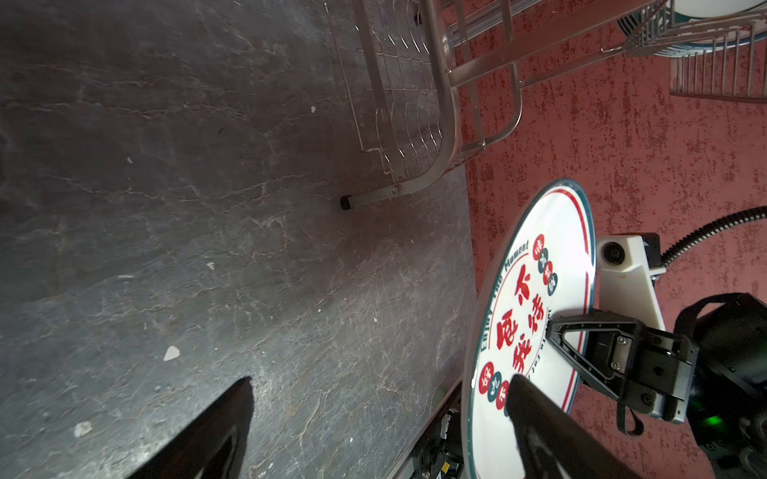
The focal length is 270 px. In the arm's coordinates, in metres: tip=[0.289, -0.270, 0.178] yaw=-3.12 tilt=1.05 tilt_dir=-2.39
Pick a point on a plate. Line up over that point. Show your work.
Plate: pixel (535, 290)
Going straight down, the gripper lands at: (198, 334)
Offset right in the image ≈ 0.143 m
Offset up in the image ≈ 0.030 m
Image right, in the arm's axes = (cos(yaw), sin(yaw)) = (cos(-3.12), sin(-3.12)) = (-1.000, -0.022)
Image up, in the arm's axes = (-sin(yaw), cos(yaw)) = (0.022, -1.000)
Move = offset right × image right + offset up × image up = 0.143 × (-1.000, -0.022) + 0.030 × (0.022, -1.000) = (-0.142, -0.033) m
Target = tip + move = (0.289, -0.270) + (-0.142, -0.033) = (0.147, -0.303) m
Distance to move = √((-0.142)² + (-0.033)²) = 0.146 m
Lined up to begin with (within 0.02 m)? 0.146 ≥ 0.02, so no
